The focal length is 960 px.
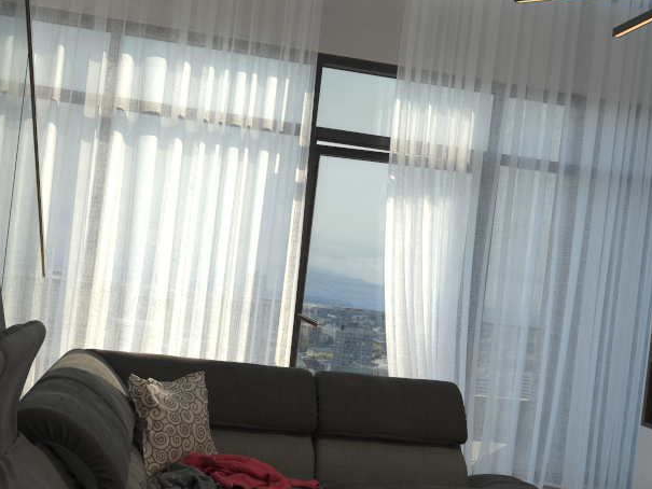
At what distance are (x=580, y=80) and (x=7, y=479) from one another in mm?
4881

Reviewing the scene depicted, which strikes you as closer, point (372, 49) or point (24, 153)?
point (24, 153)

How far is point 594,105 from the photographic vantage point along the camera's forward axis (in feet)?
19.2

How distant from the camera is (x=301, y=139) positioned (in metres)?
5.54

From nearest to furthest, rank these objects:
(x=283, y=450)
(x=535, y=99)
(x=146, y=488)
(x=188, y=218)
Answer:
(x=146, y=488) < (x=283, y=450) < (x=188, y=218) < (x=535, y=99)

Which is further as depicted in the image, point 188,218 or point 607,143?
point 607,143

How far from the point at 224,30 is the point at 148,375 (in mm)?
2397

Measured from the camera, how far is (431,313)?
5.59 metres

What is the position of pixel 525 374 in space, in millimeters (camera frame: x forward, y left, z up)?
(5826, -1230, -801)

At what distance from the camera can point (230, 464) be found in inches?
134

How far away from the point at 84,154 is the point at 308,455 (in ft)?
7.79

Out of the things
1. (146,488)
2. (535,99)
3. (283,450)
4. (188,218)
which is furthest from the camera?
(535,99)

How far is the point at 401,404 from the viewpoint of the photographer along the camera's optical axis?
157 inches

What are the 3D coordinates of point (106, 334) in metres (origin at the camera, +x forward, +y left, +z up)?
(5.31, 1.21, -0.50)

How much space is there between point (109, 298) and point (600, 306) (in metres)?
2.96

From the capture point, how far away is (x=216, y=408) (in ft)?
12.4

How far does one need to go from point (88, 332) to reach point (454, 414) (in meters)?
2.32

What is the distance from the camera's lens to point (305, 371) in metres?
4.04

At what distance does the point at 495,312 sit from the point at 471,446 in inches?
32.1

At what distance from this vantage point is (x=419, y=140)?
18.5 feet

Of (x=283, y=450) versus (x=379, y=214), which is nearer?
(x=283, y=450)

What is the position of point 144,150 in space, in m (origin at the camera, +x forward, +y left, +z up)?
(5.52, 1.03, 0.54)

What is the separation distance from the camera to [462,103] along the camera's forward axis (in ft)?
18.8
